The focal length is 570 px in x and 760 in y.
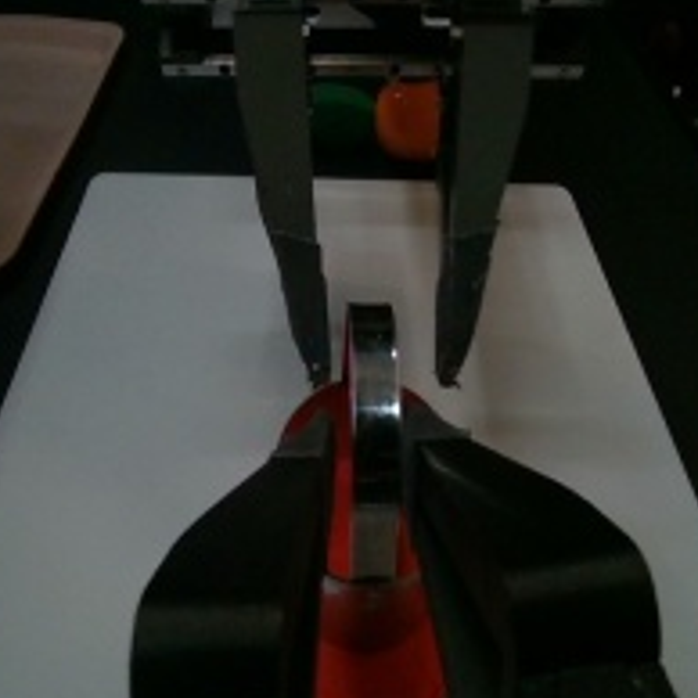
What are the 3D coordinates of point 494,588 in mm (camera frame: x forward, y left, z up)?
(76, -20, -24)

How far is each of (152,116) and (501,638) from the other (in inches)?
12.46

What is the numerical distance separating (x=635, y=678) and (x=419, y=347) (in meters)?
0.17

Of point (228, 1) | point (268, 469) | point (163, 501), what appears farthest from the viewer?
point (163, 501)

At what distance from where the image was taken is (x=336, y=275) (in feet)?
0.85

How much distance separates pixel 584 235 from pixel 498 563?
0.24 m

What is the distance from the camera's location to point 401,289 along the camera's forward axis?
0.26 m

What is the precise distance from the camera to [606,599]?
0.236 ft

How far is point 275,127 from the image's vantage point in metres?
0.16

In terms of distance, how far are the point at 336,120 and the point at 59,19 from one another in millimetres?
221

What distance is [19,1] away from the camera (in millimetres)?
411

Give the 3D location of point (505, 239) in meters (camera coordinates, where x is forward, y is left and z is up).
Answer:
(0.279, -0.078, 0.041)

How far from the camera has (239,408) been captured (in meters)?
0.22

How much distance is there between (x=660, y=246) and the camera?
281 mm

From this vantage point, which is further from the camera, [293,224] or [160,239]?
[160,239]

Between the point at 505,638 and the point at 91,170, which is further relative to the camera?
the point at 91,170

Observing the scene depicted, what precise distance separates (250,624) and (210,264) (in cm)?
20.3

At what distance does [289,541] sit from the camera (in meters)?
0.09

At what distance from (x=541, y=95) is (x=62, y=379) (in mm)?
306

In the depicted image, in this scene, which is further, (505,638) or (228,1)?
(228,1)

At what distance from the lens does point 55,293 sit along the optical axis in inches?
9.68

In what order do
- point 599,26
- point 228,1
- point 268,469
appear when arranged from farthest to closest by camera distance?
point 599,26 > point 228,1 > point 268,469

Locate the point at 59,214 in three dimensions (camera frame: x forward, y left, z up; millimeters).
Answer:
(277, 144, 50)
